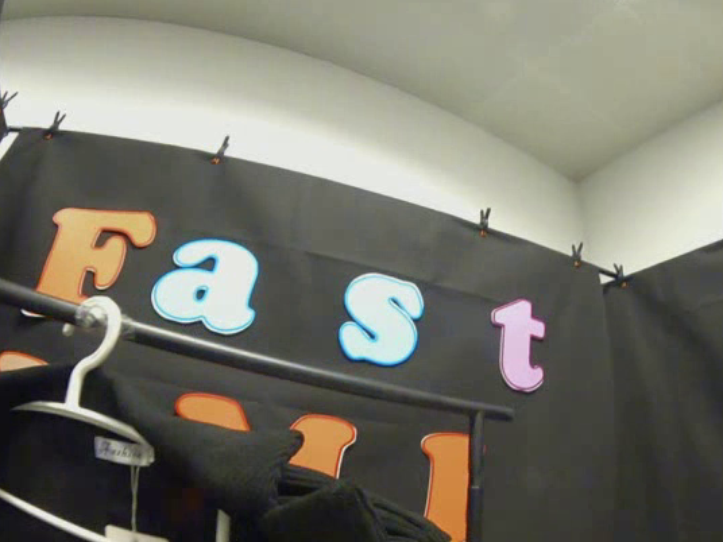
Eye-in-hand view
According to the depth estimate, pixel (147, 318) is 0.882 m from the camera.
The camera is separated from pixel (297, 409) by 0.887 m.
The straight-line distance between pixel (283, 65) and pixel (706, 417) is 2.320 m.
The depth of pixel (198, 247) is 0.988 m.
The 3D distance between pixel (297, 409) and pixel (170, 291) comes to 0.416 m.
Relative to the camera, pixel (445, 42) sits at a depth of 1.792 m.
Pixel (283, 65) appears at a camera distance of 1.853 m.
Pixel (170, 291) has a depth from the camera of 0.920 m.
